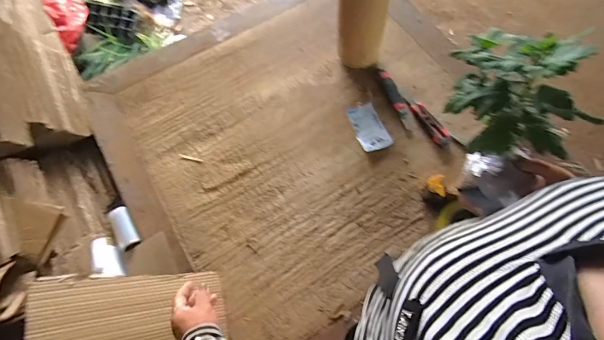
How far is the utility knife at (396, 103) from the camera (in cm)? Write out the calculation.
Edges: (379, 69), (414, 129)
Real span across the view ~ 18.4 cm
Span in pixels = sqrt((414 - 379)**2 + (129 - 69)**2) = 69 px
Focal length ~ 350 px
Depth = focal length * real span / span in pixels = 350 * 18.4 / 69 = 93.3 cm
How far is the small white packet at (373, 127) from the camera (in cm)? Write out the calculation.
Edges: (355, 106), (380, 149)
Real span across the view ~ 13.0 cm
Span in pixels = sqrt((380 - 355)**2 + (149 - 106)**2) = 50 px
Depth = focal length * real span / span in pixels = 350 * 13.0 / 50 = 91.0 cm
